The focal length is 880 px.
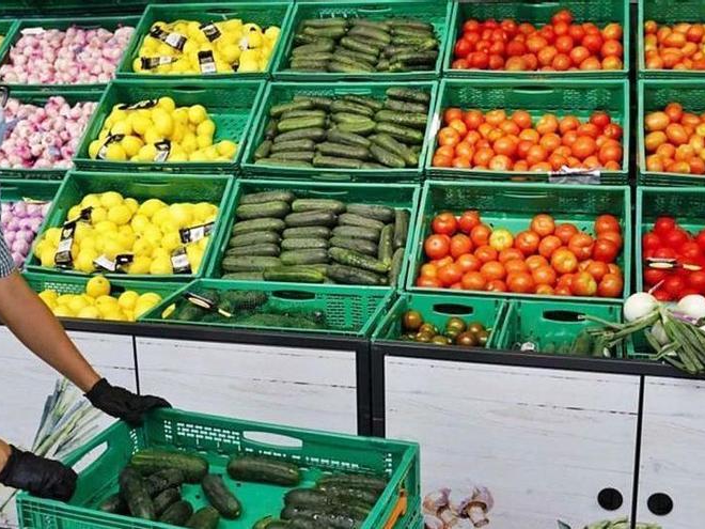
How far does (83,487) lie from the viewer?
7.53 ft

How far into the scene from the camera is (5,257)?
2.77m

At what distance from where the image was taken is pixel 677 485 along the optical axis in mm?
3254

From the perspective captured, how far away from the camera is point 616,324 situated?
10.9ft

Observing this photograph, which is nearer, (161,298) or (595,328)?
(595,328)

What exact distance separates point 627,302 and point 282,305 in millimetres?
1514

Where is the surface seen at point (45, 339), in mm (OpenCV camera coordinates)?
(-950, 231, 2730)

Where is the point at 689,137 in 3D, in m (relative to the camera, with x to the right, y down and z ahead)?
(1.67, -0.63, 4.34)

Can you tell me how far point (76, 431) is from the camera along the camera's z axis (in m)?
3.92

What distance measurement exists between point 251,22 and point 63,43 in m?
1.26

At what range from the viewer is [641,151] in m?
4.26

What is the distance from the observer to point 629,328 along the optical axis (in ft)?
10.7

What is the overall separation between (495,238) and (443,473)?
4.17 ft

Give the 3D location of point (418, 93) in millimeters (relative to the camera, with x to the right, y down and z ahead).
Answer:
(359, -934, 4810)

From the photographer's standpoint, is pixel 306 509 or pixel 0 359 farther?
pixel 0 359

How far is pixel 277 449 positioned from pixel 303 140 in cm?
259

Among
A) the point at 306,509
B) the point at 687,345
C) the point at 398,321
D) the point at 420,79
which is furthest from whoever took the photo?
the point at 420,79

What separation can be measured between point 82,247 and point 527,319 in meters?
2.24

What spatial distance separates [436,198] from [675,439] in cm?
176

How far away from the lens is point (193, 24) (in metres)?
5.63

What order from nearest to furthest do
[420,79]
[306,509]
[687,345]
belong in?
1. [306,509]
2. [687,345]
3. [420,79]

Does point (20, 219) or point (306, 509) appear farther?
point (20, 219)

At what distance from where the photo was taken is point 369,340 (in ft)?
11.3
